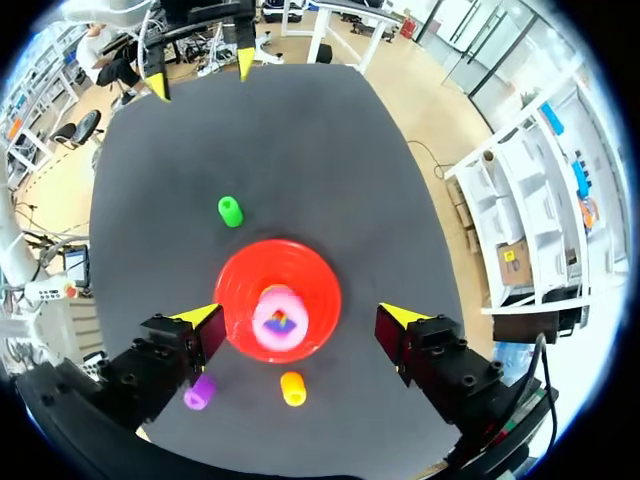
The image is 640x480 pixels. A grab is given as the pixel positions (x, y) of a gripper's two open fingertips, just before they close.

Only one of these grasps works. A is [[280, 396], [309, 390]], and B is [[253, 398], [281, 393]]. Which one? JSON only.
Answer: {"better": "A", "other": "finger_hits_object"}

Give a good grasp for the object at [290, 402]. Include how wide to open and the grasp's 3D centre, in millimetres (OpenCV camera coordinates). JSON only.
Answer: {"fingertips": [[274, 389], [310, 384]], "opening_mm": 50, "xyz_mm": [-21, 208, 232]}

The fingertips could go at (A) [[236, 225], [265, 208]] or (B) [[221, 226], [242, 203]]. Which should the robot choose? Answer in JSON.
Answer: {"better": "B", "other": "slips"}

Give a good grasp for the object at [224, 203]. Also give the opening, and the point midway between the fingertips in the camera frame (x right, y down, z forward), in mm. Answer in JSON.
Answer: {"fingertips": [[217, 222], [246, 205]], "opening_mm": 46, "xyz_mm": [-104, -27, 278]}

